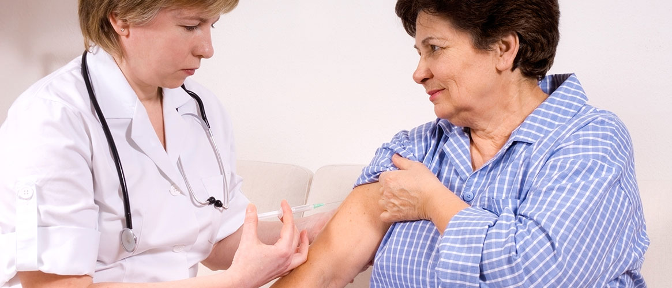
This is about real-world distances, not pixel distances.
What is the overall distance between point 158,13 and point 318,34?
1.03 meters

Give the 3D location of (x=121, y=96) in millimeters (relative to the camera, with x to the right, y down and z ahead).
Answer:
(-511, -114, 1583)

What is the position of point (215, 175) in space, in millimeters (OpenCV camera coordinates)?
(-322, 85, 1769)

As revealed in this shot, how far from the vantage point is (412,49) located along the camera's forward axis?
227 centimetres

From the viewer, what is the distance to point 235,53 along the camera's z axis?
2.62 metres

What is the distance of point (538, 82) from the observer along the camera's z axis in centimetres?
162

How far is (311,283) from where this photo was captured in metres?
1.61

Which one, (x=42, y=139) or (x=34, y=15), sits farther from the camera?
(x=34, y=15)

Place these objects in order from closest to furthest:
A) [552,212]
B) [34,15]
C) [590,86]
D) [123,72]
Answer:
[552,212] → [123,72] → [590,86] → [34,15]

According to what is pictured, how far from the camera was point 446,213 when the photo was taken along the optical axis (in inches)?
54.7

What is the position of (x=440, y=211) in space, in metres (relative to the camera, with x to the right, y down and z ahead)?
(0.22, 0.14, 1.41)

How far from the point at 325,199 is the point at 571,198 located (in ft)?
3.19

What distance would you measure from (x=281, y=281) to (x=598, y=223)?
76 centimetres

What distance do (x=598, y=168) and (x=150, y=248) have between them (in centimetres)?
102

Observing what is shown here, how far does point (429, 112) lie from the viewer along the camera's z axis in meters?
2.25

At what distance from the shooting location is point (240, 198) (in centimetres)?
192

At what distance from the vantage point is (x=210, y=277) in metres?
1.45

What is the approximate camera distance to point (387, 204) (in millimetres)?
1573

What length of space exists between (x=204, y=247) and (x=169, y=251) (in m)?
0.12

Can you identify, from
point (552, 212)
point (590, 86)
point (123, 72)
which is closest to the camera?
point (552, 212)

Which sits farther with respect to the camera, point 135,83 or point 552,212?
point 135,83

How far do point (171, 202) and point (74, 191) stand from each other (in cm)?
29
